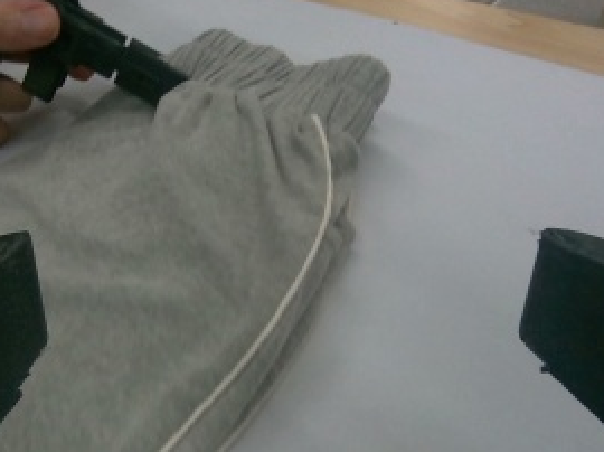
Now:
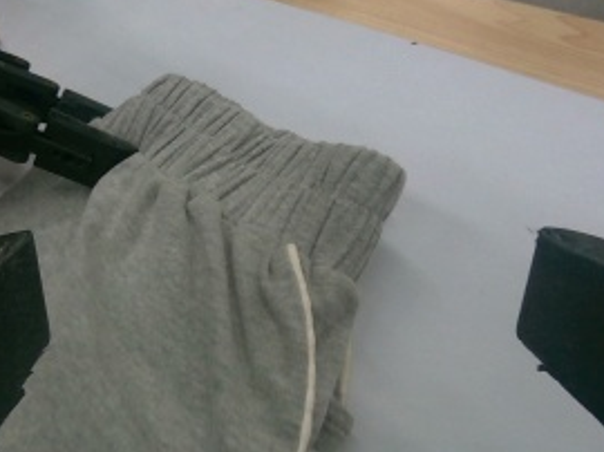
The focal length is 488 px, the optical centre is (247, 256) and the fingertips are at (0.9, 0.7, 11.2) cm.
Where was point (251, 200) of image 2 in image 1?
[282, 98]
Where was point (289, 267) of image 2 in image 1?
[313, 124]
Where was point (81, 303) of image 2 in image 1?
[159, 165]
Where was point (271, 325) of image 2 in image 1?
[301, 161]
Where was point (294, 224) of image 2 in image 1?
[314, 107]
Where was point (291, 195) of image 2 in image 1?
[311, 92]
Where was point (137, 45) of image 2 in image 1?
[174, 24]
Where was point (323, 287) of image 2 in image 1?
[336, 142]
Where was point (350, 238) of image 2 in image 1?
[353, 111]
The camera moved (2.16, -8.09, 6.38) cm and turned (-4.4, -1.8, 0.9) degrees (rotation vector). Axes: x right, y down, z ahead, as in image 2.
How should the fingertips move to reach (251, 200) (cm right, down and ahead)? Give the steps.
Same point in image 1: (282, 98)
Lens distortion: small
Corrected for the turn = (282, 98) rotated by (4.4, 1.8, -0.9) degrees = (296, 54)
Shift in y = 54 - 200 = -146 px
Pixels from centre = 54 - 256 = -202 px
Depth = (focal length × move down - pixels from centre × move ahead) / shift = (488 × (-8.09) - (-202) × 6.38) / (-146) = (-3947.92 - (-1288.76)) / (-146) = -2659.16 / (-146) = 18.2 cm
Right of the camera = (x - centre x) × depth / focal length = (251 - 247) × 18.2 / 488 = 0.1 cm
Down from the camera = (y - centre y) × depth / focal length = (200 - 256) × 18.2 / 488 = -2.1 cm
From the fingertips = (right, down, depth) - fingertips = (0.1, -2.1, 18.2) - (0.9, 0.7, 11.2) = (-0.8, -2.8, 7.0) cm
Is that point where the fingertips would close? no
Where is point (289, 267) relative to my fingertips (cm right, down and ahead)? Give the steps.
Same point in image 1: (313, 124)
Lens distortion: small
Corrected for the turn = (313, 124) rotated by (4.4, 1.8, -0.9) degrees = (328, 81)
Shift in y = 81 - 267 = -186 px
Pixels from centre = 81 - 256 = -175 px
Depth = (focal length × move down - pixels from centre × move ahead) / shift = (488 × (-8.09) - (-175) × 6.38) / (-186) = (-3947.92 - (-1116.5)) / (-186) = -2831.42 / (-186) = 15.2 cm
Right of the camera = (x - centre x) × depth / focal length = (289 - 247) × 15.2 / 488 = 1.3 cm
Down from the camera = (y - centre y) × depth / focal length = (267 - 256) × 15.2 / 488 = 0.3 cm
From the fingertips = (right, down, depth) - fingertips = (1.3, 0.3, 15.2) - (0.9, 0.7, 11.2) = (0.4, -0.4, 4.0) cm
Is that point where the fingertips would close? no
